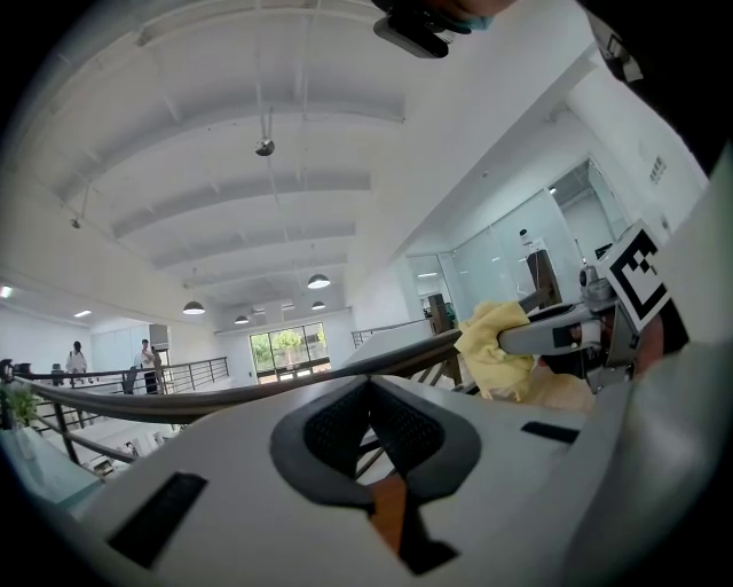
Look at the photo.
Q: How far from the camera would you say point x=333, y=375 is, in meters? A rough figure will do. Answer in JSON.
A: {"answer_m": 0.4}
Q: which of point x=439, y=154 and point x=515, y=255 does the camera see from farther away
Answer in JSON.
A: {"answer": "point x=515, y=255"}
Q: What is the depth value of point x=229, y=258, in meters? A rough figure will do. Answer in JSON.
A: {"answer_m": 3.6}
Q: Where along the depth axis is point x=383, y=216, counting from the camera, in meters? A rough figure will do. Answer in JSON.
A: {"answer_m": 3.0}
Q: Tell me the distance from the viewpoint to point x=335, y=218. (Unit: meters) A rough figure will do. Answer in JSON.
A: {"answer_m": 3.8}
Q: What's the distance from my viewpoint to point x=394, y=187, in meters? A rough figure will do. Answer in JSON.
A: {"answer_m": 2.4}
